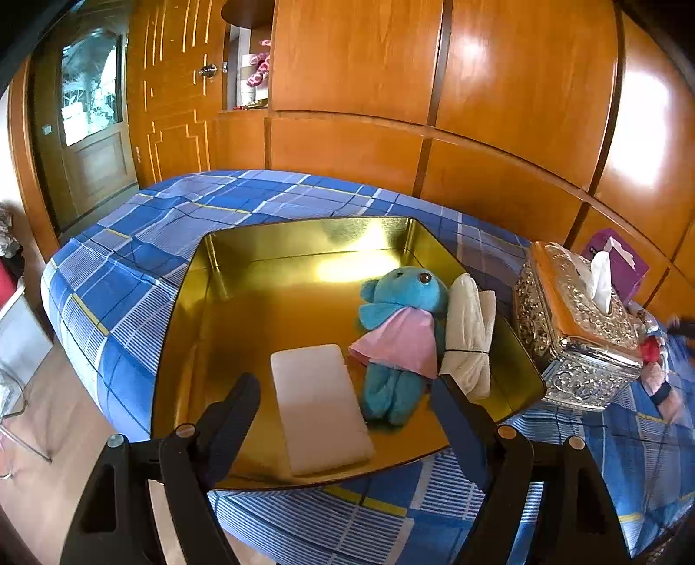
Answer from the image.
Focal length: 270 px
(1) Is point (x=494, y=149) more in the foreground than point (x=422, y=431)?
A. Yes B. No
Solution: B
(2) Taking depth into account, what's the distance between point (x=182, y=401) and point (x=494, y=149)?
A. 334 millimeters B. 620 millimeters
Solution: B
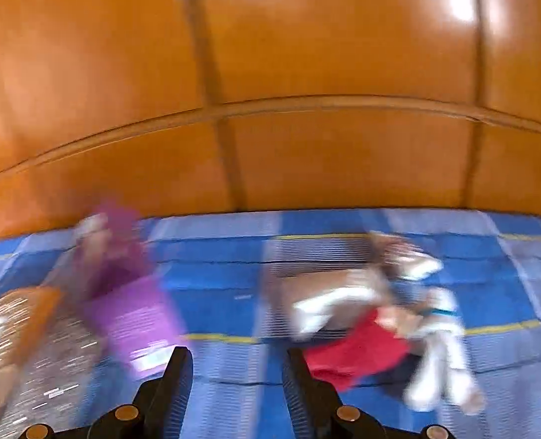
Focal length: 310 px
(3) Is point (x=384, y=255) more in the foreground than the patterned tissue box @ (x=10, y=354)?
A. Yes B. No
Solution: B
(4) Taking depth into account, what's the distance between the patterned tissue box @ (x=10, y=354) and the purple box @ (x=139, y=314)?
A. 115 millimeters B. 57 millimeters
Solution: A
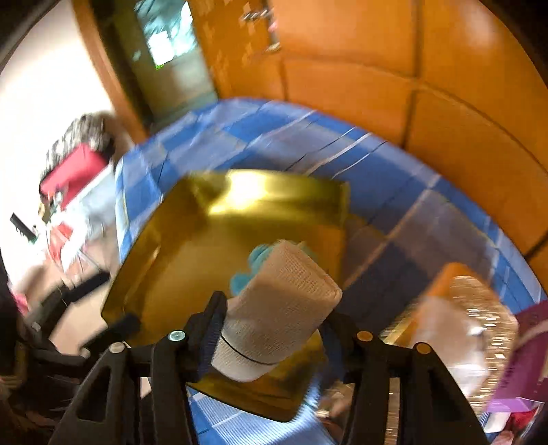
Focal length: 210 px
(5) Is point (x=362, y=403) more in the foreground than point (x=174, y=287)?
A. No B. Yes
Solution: B
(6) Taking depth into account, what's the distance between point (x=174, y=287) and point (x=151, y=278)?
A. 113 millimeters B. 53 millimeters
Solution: B
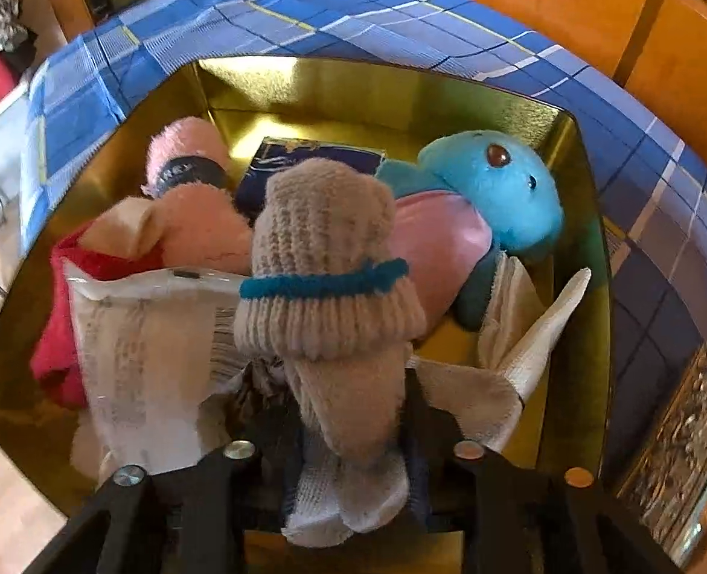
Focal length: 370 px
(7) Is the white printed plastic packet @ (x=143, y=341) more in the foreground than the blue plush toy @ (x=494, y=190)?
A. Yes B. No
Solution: A
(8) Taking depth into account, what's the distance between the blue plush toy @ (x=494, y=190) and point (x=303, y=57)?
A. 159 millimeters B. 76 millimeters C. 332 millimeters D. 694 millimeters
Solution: A
